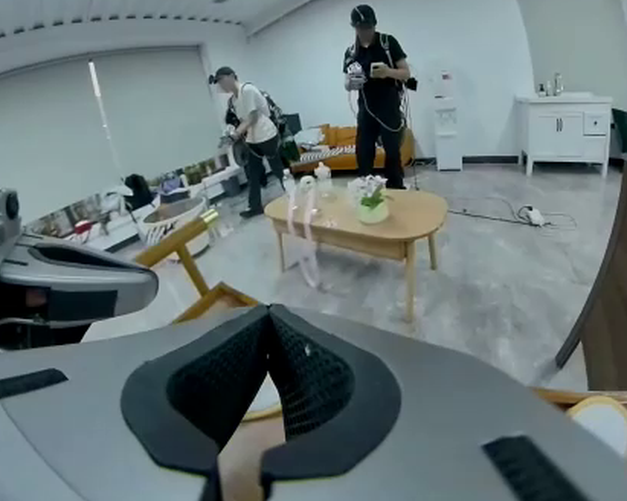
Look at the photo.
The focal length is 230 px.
Query: Would you say the low oval coffee table at pixel (414, 219) lies more than 2 feet from where the camera is?
Result: yes
Query: Note to self: check how much farther the point at (295, 118) is from the camera than the point at (89, 127). Answer in a sentence.
Result: Depth difference is 5.3 feet.
Query: Range to the point at (109, 61)? Answer in a sentence.
Result: The point at (109, 61) sits about 5.1 feet away.
Query: does the camera sit more than 17 feet from the point at (211, 115)
Result: no
Query: Less than 2.8 feet between the lens and the point at (159, 232)?
Result: no
Query: Looking at this photo, what's the depth of the point at (376, 240)? Answer in a sentence.
Result: It's 3.1 feet away.
